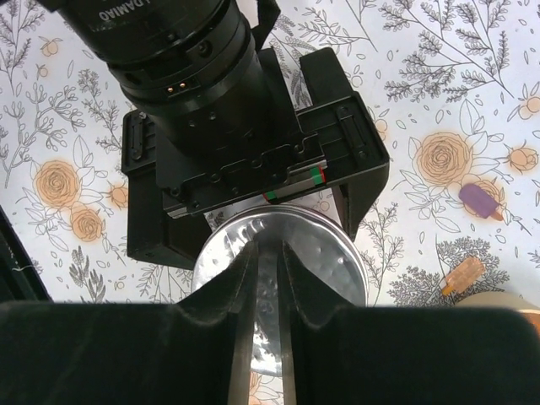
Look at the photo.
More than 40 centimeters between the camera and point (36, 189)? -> no
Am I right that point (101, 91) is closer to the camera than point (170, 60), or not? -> no
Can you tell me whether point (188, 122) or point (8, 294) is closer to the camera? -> point (188, 122)
